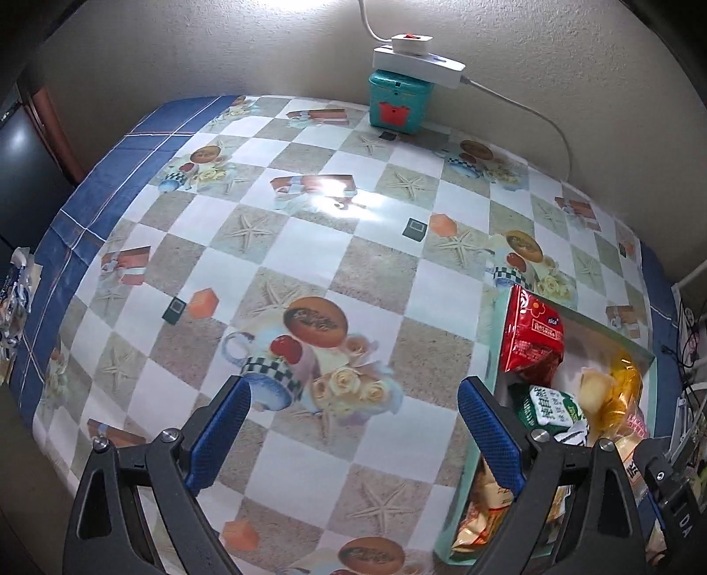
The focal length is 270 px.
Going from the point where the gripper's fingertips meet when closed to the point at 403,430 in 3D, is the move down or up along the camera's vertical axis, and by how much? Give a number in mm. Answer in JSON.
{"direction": "down", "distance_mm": 61}

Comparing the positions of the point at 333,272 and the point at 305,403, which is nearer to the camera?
the point at 305,403

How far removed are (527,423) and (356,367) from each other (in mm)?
145

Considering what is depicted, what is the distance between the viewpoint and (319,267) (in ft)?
0.786

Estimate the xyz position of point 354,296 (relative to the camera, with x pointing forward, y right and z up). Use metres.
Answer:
(0.230, 0.002, 0.006)

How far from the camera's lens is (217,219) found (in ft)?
0.848

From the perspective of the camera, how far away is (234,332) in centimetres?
21.2

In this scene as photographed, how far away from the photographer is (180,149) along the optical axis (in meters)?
0.315

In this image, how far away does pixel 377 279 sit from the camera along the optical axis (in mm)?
237

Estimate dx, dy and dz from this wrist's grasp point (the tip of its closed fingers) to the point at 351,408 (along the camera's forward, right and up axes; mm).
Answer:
(63, 0, -43)

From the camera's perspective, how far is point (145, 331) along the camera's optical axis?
206 mm

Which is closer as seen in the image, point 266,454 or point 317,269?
point 266,454

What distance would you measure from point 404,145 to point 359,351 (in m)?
0.285

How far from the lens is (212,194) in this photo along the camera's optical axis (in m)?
0.273

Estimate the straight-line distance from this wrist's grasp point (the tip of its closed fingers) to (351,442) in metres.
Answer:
0.086

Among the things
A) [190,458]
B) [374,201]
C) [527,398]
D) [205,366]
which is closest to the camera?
[190,458]

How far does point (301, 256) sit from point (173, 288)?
5.24 inches

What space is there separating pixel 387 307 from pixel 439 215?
125 mm

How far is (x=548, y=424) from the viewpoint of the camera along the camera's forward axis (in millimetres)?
146

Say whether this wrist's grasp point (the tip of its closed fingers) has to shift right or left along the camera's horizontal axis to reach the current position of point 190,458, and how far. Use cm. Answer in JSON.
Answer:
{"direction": "left", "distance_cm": 4.8}

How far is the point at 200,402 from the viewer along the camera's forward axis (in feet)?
0.613

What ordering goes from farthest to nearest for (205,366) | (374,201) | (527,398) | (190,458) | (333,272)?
(374,201) → (333,272) → (205,366) → (527,398) → (190,458)

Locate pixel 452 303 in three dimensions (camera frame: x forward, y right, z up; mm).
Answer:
(231, 89, 1)

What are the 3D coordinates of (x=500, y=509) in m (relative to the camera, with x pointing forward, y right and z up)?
(0.126, 0.103, -0.142)

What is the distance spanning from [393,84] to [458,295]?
276mm

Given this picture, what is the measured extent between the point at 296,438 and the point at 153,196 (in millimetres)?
347
